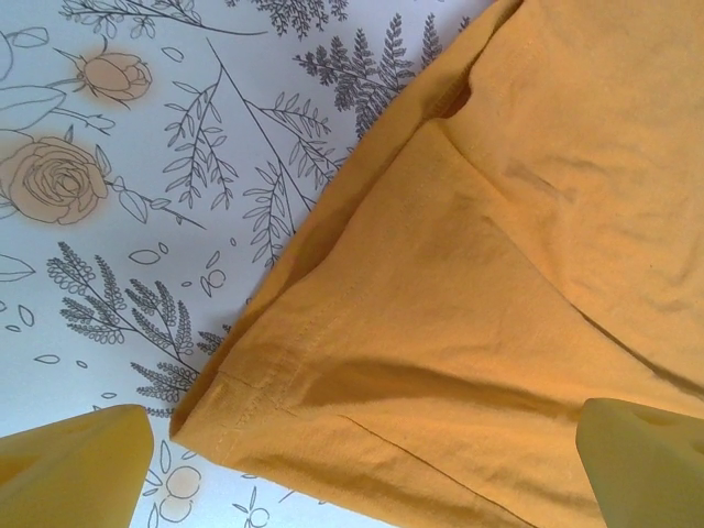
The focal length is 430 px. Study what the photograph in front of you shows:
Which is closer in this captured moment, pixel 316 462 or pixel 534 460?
pixel 316 462

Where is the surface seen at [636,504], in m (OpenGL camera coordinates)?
(0.051, -0.043, -0.077)

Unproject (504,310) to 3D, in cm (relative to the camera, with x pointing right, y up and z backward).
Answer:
(6.6, -2.0, -18.9)

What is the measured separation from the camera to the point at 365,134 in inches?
6.78

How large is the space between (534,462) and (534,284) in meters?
0.08

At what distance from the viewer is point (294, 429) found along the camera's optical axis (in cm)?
15.3

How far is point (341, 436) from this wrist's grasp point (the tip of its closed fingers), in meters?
0.07

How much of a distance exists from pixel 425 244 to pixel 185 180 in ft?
0.31

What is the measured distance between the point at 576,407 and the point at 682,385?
0.274 feet

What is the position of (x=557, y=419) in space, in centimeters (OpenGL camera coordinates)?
(9.5, -7.3, -20.1)

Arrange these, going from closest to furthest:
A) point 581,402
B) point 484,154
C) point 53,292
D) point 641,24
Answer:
point 53,292
point 484,154
point 581,402
point 641,24

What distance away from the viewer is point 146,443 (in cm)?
9.4

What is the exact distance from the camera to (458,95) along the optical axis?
0.609 ft

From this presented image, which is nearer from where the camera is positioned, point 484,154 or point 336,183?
point 336,183

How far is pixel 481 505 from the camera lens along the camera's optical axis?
0.602 ft

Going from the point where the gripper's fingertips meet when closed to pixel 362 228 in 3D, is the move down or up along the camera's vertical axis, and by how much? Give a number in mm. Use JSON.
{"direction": "up", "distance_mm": 48}

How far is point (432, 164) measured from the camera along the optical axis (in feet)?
0.58

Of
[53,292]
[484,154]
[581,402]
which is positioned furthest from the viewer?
[581,402]

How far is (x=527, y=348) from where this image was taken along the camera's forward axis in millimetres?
196

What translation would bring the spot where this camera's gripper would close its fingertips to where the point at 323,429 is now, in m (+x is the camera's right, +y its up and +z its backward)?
(-0.014, -0.027, -0.065)

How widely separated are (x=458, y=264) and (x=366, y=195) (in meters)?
0.05

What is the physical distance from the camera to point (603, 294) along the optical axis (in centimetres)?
22.2

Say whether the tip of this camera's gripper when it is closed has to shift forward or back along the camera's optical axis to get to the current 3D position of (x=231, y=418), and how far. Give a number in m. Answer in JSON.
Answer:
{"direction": "forward", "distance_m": 0.050}

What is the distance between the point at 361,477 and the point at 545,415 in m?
0.09

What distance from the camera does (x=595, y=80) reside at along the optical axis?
0.748 feet

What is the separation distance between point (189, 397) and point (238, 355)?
0.02 meters

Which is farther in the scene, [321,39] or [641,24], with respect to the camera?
[641,24]
